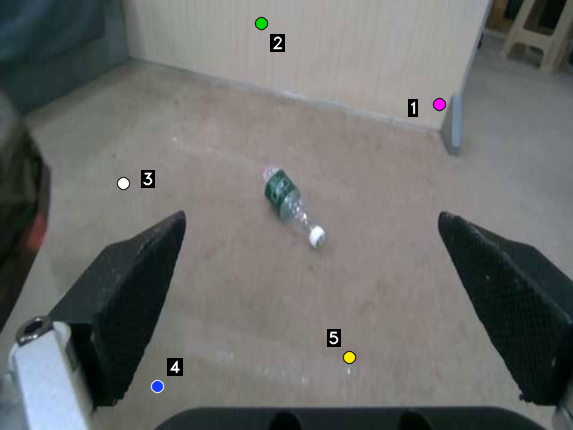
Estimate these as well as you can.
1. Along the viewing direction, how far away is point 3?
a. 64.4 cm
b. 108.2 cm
a
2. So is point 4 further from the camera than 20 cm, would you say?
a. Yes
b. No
a
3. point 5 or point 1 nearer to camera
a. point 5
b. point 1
a
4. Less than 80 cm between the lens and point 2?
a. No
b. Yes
a
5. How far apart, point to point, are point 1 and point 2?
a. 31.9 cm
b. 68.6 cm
b
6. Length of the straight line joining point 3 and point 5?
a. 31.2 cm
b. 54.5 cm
b
